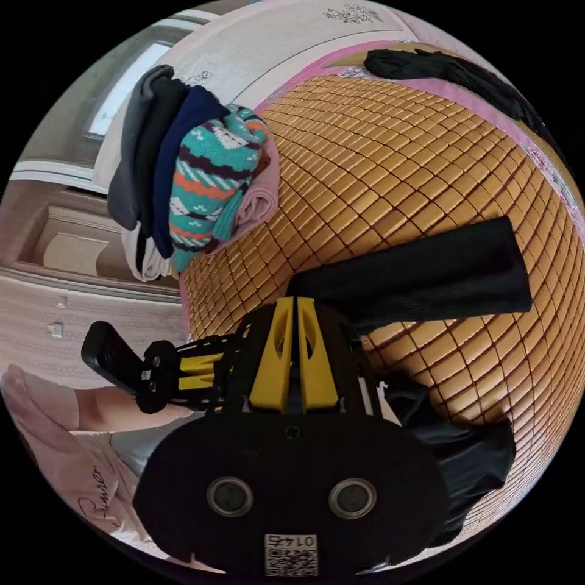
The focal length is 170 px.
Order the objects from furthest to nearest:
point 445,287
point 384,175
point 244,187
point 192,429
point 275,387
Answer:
point 244,187
point 384,175
point 445,287
point 275,387
point 192,429

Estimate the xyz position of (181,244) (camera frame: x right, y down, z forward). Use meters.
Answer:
(-0.168, -0.080, 0.216)

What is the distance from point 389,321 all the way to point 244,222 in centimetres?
24.1

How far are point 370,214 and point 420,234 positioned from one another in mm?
54

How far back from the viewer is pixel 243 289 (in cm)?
24.8

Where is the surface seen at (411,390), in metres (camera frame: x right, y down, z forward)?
(0.098, 0.078, 0.110)

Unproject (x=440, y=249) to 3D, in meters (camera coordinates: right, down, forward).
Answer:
(0.120, -0.039, 0.105)

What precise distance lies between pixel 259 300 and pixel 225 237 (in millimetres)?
105

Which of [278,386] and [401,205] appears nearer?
[278,386]

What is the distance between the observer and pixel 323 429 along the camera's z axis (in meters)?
0.044

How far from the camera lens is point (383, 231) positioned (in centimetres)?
14.2

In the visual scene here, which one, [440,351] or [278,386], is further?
[440,351]

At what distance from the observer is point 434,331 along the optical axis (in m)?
0.113

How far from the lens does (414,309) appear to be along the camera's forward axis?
11.7 centimetres

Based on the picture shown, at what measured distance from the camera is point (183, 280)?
0.426 meters

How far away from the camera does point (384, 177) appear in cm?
14.2

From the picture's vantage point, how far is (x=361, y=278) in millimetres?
142

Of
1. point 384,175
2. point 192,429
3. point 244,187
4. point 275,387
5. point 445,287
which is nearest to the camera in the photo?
point 192,429

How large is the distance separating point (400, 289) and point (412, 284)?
11 mm

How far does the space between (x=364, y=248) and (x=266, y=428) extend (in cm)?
16.0

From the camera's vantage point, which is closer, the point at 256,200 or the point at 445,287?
the point at 445,287

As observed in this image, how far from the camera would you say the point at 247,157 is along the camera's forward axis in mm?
140

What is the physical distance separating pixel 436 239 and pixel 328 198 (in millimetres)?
125
